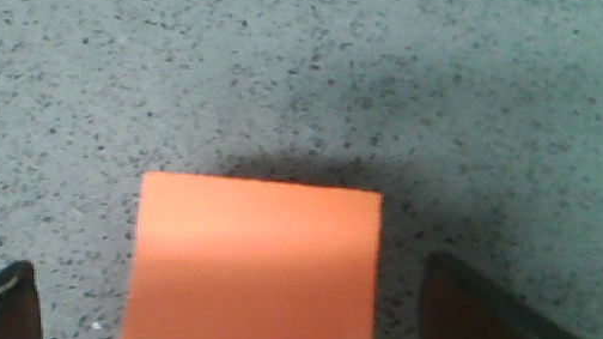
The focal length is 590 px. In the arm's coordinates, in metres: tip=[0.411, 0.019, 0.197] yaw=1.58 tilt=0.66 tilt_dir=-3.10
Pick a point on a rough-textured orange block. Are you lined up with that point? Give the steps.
Rough-textured orange block: at (247, 337)
Going straight down, the gripper lands at: (245, 306)
Error right in the image ~ 0.001 m
Error up in the image ~ -0.007 m
Image right, in the arm's axes = (cos(yaw), sin(yaw)) = (cos(1.58), sin(1.58)) = (-0.009, 1.000)
Image up, in the arm's axes = (-sin(yaw), cos(yaw)) = (-1.000, -0.009)
Move = error right * image right + error up * image up = 0.001 * (-0.009, 1.000) + (-0.007) * (-1.000, -0.009) = (0.007, 0.001) m
Target = tip + move = (0.411, 0.019) + (0.007, 0.001) = (0.418, 0.020) m
Length of the move = sqrt(0.007**2 + 0.001**2) = 0.007 m
Lined up (within 0.02 m)? 0.007 < 0.02, so yes
